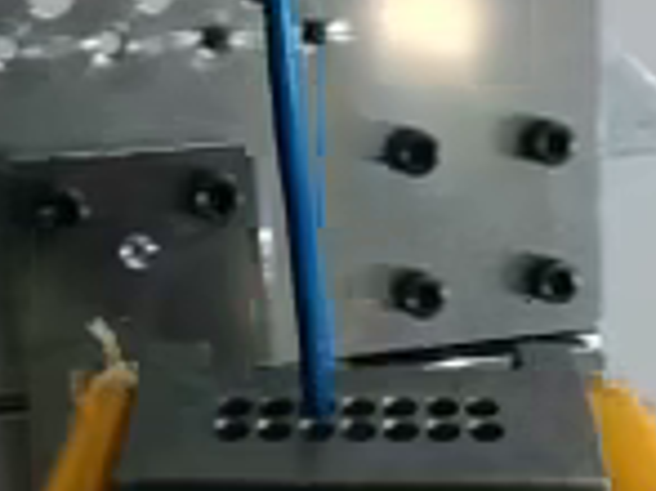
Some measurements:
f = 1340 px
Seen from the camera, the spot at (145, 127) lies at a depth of 262 millimetres.
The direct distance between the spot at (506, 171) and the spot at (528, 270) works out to 22 millimetres.
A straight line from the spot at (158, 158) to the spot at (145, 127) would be 7 millimetres long.
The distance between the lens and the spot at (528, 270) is 286 millimetres.
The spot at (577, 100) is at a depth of 281 millimetres.
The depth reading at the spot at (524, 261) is 286 millimetres.
